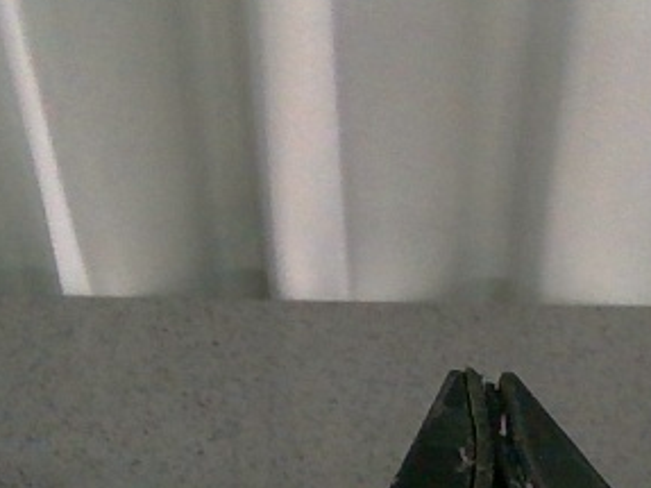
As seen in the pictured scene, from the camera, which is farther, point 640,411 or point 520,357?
point 520,357

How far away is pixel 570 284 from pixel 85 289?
0.30 metres

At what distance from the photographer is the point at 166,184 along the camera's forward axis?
1.760ft

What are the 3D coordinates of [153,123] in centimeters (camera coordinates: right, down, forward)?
(-9.6, -6.7, 50.9)

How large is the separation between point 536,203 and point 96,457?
28.1 cm

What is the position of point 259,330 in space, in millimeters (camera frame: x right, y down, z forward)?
(-38, 50, 535)

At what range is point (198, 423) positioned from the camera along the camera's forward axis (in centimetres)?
47.4

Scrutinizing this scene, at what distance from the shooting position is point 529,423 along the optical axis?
87mm

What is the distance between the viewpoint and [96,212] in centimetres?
52.7

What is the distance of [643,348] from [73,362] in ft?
1.05

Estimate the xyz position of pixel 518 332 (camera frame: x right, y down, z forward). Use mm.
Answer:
(112, 51, 522)

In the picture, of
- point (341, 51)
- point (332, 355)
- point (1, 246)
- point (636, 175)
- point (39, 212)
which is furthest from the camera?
point (1, 246)

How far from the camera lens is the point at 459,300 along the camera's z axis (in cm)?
58.3

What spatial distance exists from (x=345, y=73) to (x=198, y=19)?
95 mm

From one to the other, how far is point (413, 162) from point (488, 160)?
0.172ft

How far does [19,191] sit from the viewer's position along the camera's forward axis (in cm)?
56.5

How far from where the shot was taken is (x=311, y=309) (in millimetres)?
549

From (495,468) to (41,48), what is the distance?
16.65 inches

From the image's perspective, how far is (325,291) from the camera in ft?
1.80

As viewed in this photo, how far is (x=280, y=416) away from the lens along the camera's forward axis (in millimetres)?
476

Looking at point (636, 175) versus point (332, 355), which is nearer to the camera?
point (636, 175)

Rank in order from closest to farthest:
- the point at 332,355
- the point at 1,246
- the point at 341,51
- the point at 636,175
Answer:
the point at 341,51
the point at 636,175
the point at 332,355
the point at 1,246

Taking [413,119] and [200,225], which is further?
[200,225]
